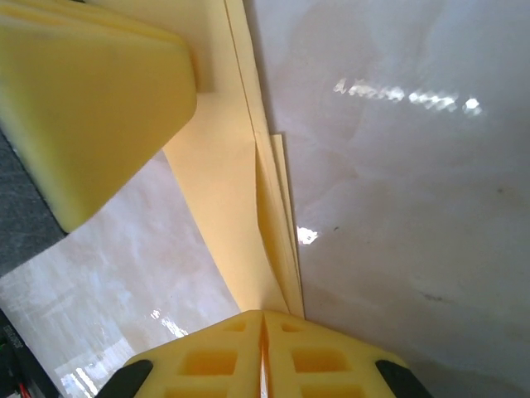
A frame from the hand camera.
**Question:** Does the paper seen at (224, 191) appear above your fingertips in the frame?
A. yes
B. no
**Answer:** A

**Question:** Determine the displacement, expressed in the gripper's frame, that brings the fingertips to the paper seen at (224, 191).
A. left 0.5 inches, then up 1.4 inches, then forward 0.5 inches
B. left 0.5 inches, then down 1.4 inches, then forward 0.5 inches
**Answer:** A

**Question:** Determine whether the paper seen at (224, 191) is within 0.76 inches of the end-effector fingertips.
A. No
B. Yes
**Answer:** A

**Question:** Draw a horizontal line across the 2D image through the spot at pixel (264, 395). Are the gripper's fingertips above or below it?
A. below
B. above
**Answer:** B

